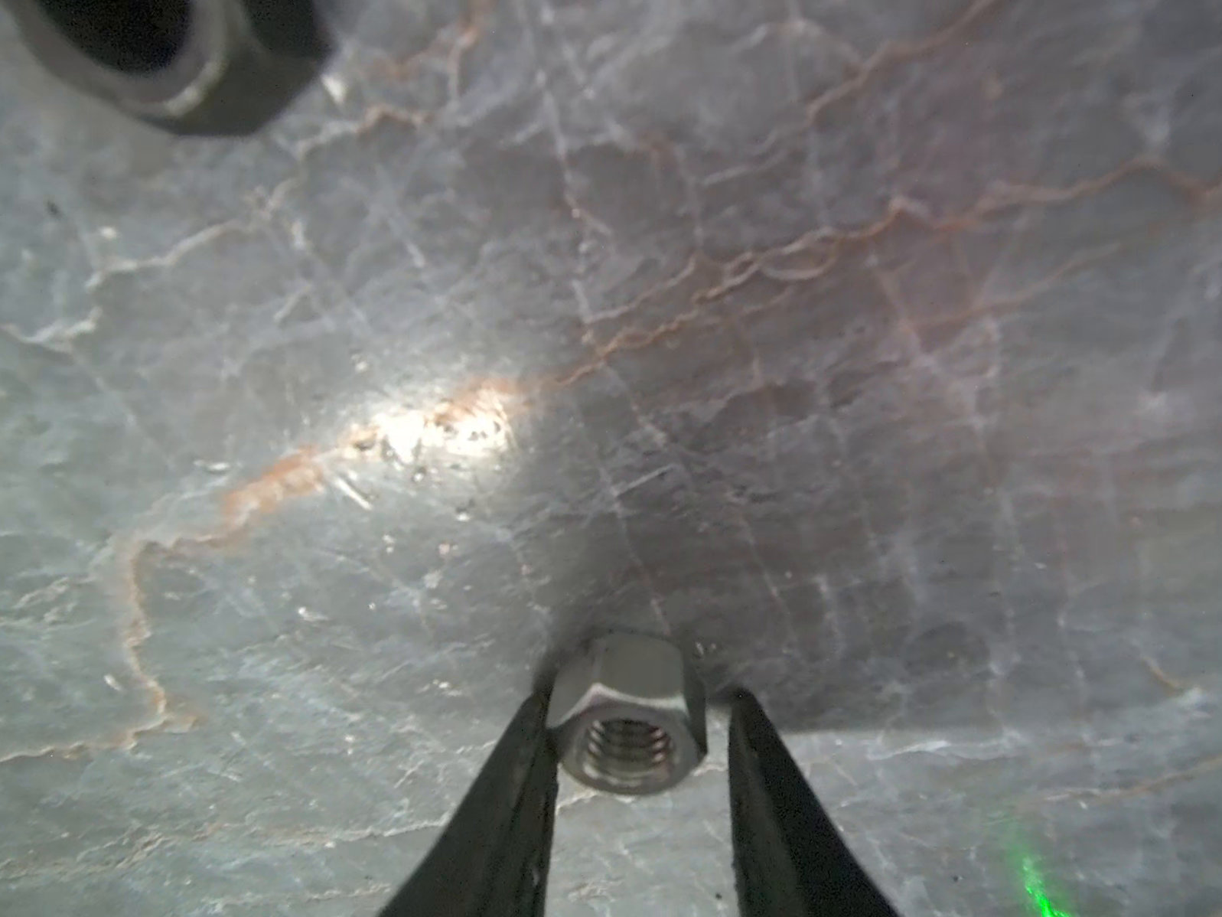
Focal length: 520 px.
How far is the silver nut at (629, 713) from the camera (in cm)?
8.7
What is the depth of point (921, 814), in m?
0.107
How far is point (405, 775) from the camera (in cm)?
10.8
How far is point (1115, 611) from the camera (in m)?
0.081
